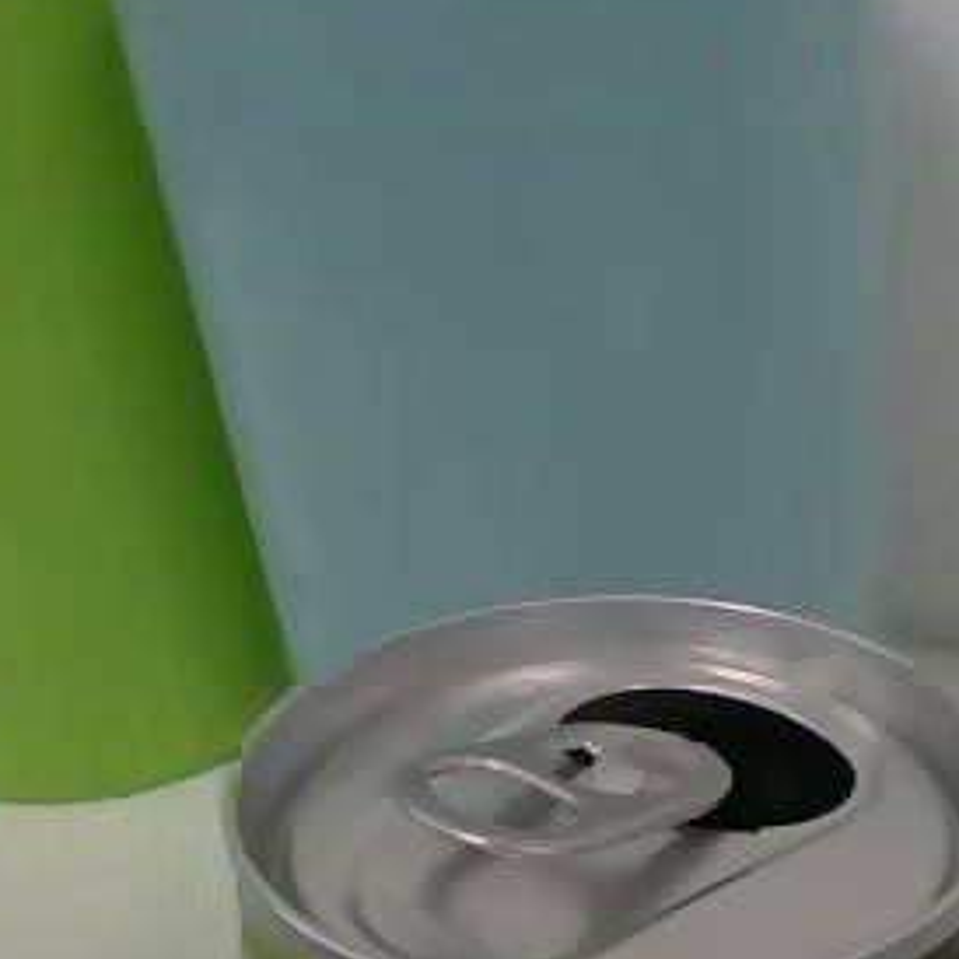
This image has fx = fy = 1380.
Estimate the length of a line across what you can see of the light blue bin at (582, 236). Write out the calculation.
Physical size ≈ 13.5 cm
Edge pixels: (202, 315), (866, 234)
Size in pixels = √((866 − 202)² + (315 − 234)²) = 669 px
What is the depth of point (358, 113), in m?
0.232
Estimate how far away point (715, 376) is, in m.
0.264
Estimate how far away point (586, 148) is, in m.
0.235
